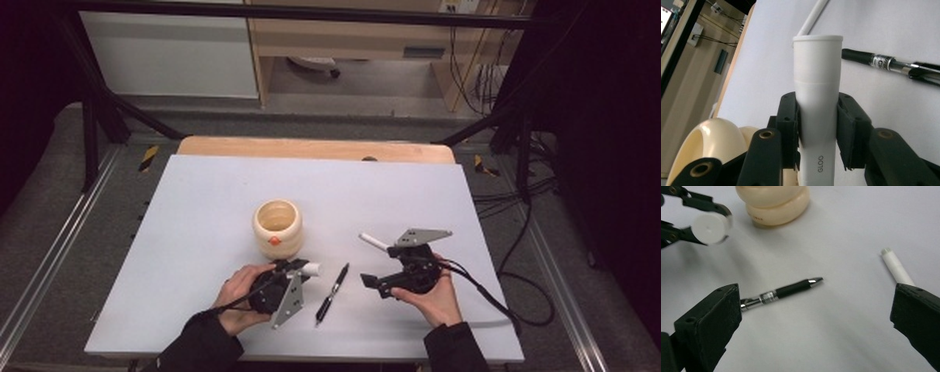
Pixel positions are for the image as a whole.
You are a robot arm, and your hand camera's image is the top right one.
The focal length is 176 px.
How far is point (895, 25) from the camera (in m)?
0.16
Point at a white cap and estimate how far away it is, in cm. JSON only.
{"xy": [818, 60], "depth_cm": 7.9}
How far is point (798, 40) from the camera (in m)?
0.08
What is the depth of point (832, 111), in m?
0.09
